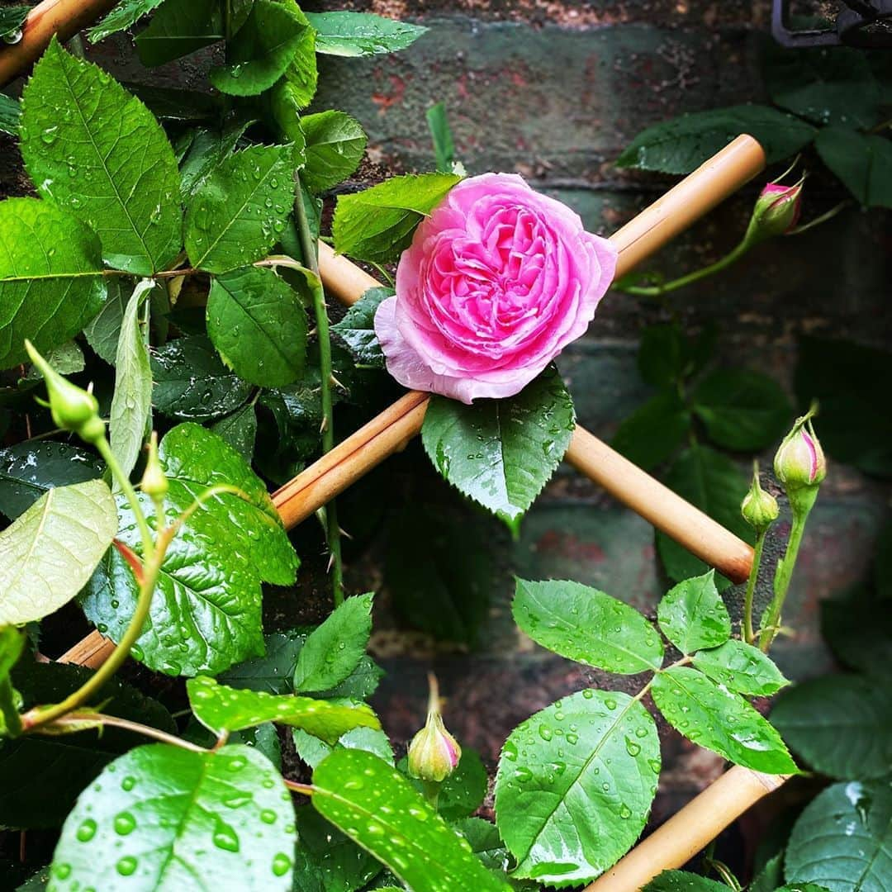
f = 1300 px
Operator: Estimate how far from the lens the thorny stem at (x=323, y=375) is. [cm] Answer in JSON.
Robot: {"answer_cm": 46.3}
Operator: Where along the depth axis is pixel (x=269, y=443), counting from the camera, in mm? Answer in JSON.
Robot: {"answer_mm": 484}
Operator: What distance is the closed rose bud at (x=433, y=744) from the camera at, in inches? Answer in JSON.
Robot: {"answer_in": 16.0}
